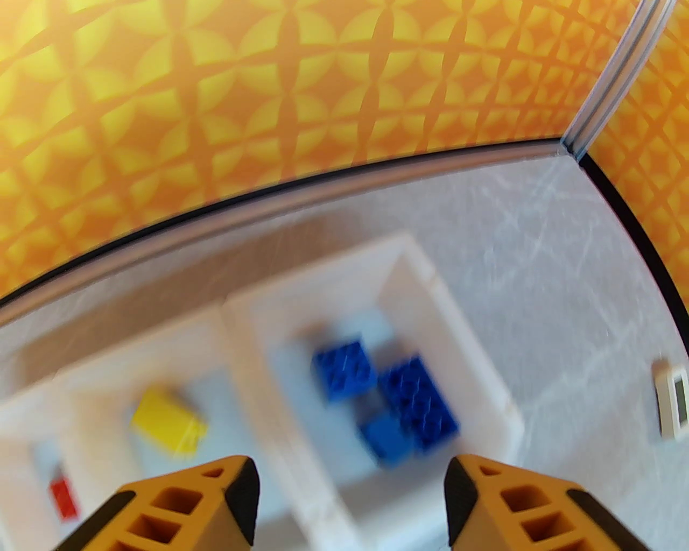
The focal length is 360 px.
After swapping the positions of the dark blue square lego seen at (345,372) and the yellow lego seen at (163,422) in an editor, which side of the dark blue square lego seen at (345,372) is the yellow lego seen at (163,422) on, right or left?
right
If a robot misplaced the yellow lego seen at (163,422) onto the dark blue square lego seen at (345,372)'s location, which direction in the image fixes it, right or left?
left
